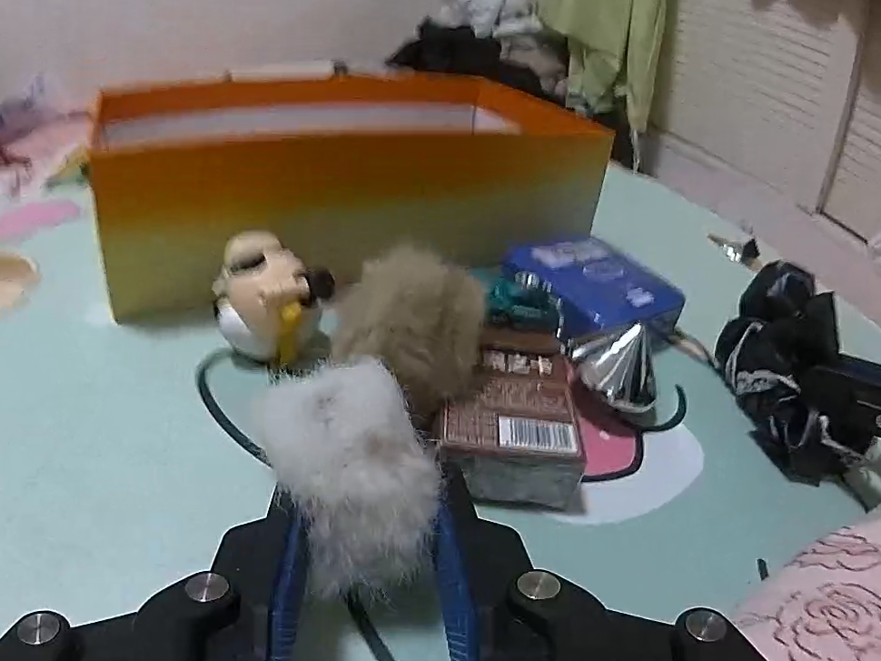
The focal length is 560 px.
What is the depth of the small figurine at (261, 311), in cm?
18.3
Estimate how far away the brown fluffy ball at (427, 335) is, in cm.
15.1
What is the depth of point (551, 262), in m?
0.226
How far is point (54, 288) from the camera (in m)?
0.219
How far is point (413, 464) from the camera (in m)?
0.103
